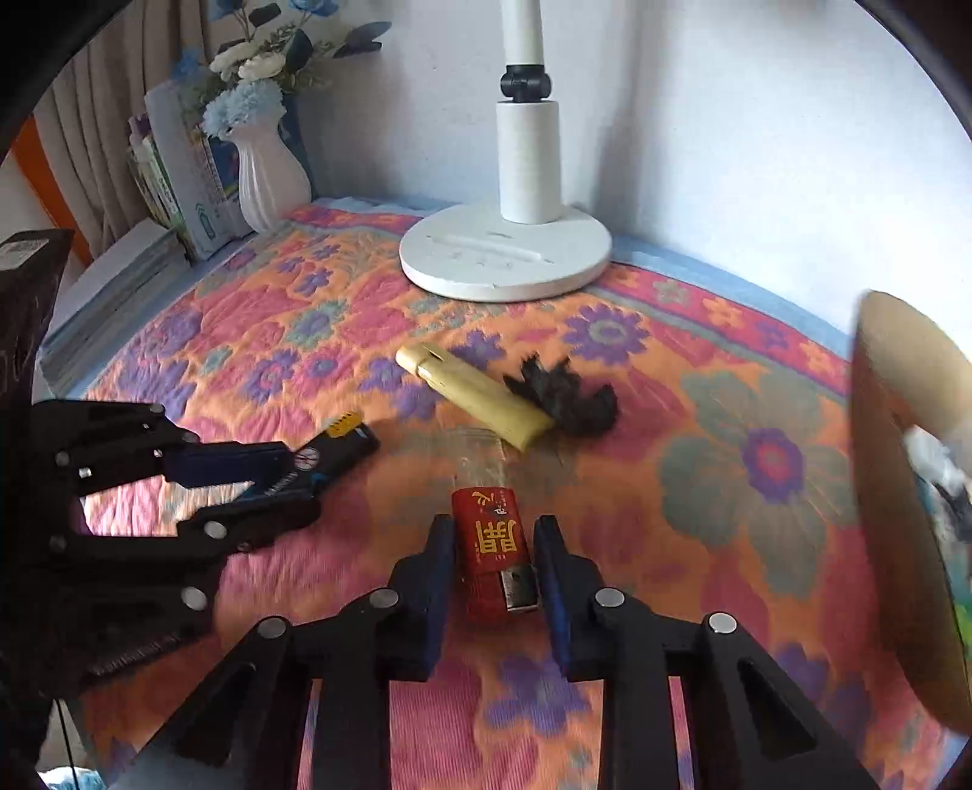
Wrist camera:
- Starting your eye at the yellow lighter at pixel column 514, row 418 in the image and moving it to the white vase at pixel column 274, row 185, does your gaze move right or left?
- left
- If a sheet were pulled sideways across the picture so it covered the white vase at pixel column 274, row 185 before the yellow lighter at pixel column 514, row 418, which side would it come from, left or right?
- left
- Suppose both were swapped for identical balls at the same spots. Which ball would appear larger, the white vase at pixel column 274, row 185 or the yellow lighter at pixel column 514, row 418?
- the yellow lighter
